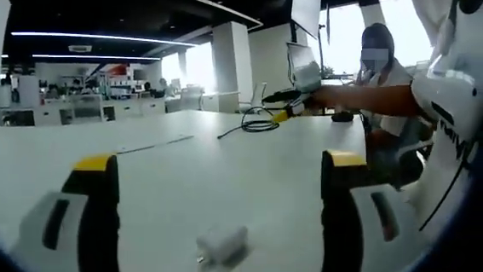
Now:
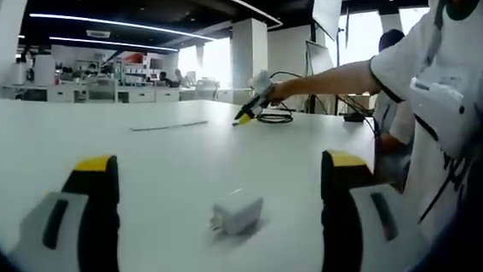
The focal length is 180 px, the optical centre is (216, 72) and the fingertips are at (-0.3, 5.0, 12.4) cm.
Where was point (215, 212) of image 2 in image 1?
[199, 246]
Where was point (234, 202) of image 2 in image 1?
[217, 235]
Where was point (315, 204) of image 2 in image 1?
[312, 208]
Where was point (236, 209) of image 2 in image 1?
[219, 242]
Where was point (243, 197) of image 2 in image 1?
[226, 229]
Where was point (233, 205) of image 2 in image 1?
[216, 239]
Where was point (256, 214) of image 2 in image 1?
[242, 242]
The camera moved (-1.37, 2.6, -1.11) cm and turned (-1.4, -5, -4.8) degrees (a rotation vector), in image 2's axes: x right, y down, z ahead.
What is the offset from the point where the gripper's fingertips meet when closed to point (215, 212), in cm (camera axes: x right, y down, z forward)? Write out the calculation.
In image 1: (199, 246)
Lens distortion: too large to triangulate
Depth by eye ≈ 13.9 cm
Right of the camera ≈ -0.1 cm
Down from the camera ≈ 13.9 cm
From the fingertips = (right, down, depth) - fingertips = (-0.1, 13.9, 13.9) - (-0.3, 5.0, 12.4) = (0.2, 8.9, 1.5) cm
Between the fingers? no
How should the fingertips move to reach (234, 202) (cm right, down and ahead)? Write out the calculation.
In image 1: (217, 235)
Lens distortion: too large to triangulate
Depth by eye ≈ 14.3 cm
Right of the camera ≈ 1.8 cm
Down from the camera ≈ 12.8 cm
From the fingertips = (right, down, depth) - fingertips = (1.8, 12.8, 14.3) - (-0.3, 5.0, 12.4) = (2.1, 7.8, 1.9) cm
Between the fingers? no
